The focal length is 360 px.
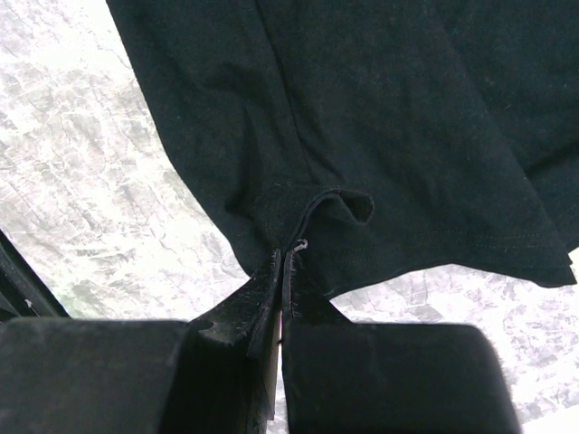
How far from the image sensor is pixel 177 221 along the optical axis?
0.20 metres

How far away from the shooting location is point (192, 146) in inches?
7.37

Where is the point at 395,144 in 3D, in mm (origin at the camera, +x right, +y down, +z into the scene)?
(56, -40, 200)

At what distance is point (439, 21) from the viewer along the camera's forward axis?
6.86 inches

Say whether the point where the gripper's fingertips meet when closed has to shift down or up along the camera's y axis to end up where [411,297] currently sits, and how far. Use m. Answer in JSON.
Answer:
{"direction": "down", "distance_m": 0.036}

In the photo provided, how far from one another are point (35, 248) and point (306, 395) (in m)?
0.23

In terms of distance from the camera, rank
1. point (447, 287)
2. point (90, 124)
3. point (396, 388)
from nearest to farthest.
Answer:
point (396, 388) → point (90, 124) → point (447, 287)

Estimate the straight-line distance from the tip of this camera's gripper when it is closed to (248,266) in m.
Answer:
0.06

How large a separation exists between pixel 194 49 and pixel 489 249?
0.667ft

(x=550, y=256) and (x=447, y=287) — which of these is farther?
(x=447, y=287)

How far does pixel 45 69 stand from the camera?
169mm

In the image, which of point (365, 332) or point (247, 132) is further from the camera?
point (247, 132)

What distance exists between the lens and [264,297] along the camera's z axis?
94 mm

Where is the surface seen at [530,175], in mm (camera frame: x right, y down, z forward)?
(140, -24, 211)

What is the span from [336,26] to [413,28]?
1.51 inches

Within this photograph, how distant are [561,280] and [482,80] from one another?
134 millimetres

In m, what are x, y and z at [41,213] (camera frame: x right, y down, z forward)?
(-0.141, -0.001, 0.194)

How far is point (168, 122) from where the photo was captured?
0.596 ft

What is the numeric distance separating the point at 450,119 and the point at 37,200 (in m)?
0.23

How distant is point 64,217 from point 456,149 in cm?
22.3

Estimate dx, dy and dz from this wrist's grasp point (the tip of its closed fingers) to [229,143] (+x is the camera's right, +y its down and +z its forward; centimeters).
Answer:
(-3.1, -5.7, 4.2)

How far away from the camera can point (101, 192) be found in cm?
19.3

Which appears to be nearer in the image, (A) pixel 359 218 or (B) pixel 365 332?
(B) pixel 365 332

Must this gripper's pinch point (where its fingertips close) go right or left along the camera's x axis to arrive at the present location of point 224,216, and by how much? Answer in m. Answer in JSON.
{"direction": "left", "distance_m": 0.035}

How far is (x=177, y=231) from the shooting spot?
0.20 meters

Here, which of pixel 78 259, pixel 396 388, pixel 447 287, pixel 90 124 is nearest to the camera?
pixel 396 388

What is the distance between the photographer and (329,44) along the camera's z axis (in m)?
0.18
